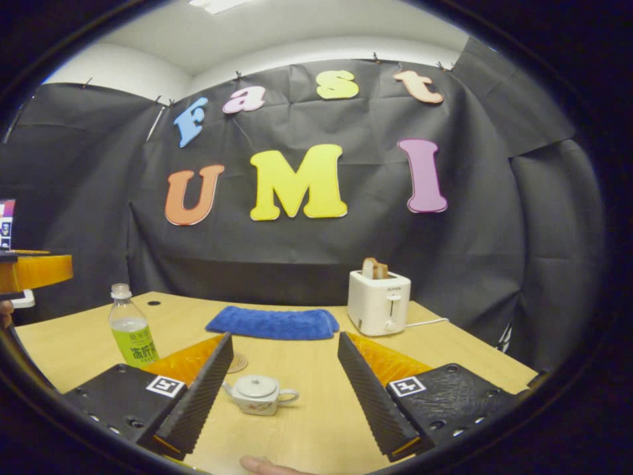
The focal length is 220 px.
Tell me the distance between the camera and the teapot at (258,394).
A. 49 mm
B. 198 mm
C. 24 mm
D. 99 mm
B
Tell me the distance between the camera and pixel (248,298).
A. 2333 mm
B. 831 mm
C. 1172 mm
D. 1654 mm
B
What's the camera's distance to pixel (146,220)?
A. 846 mm
B. 2107 mm
C. 1335 mm
A
